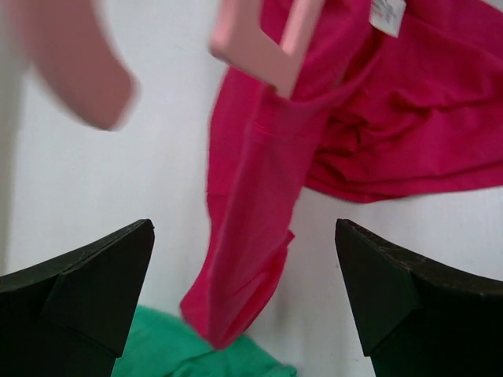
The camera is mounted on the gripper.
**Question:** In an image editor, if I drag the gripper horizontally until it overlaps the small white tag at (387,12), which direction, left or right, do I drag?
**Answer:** Right.

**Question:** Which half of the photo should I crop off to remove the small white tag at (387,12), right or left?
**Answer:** Right.

